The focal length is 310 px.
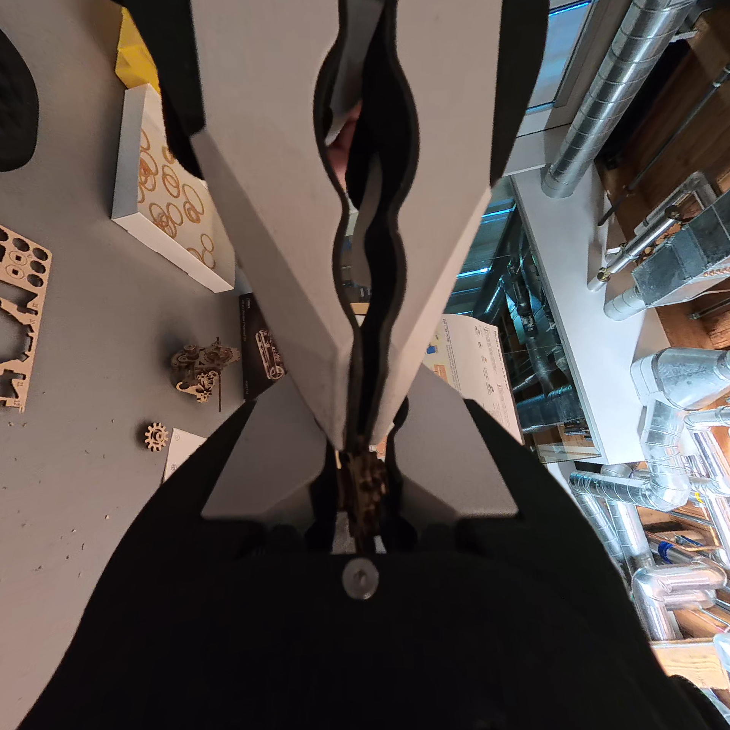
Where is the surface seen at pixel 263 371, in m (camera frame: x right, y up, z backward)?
(-0.169, -0.010, -0.509)

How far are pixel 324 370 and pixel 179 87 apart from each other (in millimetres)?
52

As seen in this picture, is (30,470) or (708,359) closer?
(30,470)

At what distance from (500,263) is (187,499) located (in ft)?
18.349

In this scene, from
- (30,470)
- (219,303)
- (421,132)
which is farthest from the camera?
(219,303)

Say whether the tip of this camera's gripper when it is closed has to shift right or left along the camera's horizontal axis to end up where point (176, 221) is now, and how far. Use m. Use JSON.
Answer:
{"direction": "left", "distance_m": 0.253}

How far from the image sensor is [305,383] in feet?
0.214

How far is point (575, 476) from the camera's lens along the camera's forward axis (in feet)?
10.051

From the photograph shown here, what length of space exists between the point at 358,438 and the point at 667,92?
13.284ft

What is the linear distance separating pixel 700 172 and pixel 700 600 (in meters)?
3.123

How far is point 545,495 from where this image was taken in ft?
0.219

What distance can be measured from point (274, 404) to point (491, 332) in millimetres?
713

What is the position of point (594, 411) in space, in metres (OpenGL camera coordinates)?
(1.893, -0.385, -2.530)

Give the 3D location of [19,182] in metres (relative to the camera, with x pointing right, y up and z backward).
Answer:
(-0.274, 0.145, -0.243)

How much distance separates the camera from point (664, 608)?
232.0cm

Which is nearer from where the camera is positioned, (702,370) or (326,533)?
(326,533)

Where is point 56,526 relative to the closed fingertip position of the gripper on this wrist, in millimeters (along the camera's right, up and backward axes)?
(-229, -134, -76)

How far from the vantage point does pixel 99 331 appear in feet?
0.940

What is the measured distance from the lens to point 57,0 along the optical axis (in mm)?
299

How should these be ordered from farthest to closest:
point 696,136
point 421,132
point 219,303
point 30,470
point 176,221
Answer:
point 696,136 > point 219,303 > point 176,221 > point 30,470 > point 421,132

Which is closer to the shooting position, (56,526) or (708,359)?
(56,526)

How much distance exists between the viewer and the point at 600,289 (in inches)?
108.78

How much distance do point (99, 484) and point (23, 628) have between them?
9.4 centimetres

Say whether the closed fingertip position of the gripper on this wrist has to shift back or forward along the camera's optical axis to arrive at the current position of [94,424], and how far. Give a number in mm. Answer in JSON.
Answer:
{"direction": "forward", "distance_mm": 115}

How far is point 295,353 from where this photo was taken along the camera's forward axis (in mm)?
62

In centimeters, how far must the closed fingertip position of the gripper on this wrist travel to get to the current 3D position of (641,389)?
320.6

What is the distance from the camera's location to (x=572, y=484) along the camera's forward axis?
3.100m
